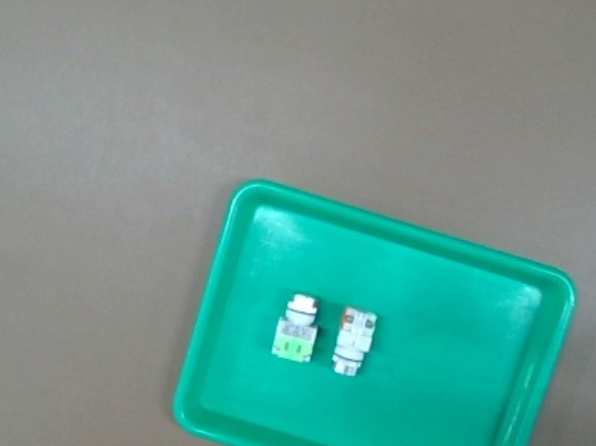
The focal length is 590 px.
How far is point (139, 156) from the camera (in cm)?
56.8
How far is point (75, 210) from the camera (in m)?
0.573
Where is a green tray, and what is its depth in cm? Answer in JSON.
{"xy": [437, 413], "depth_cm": 59.4}
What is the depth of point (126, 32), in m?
0.555
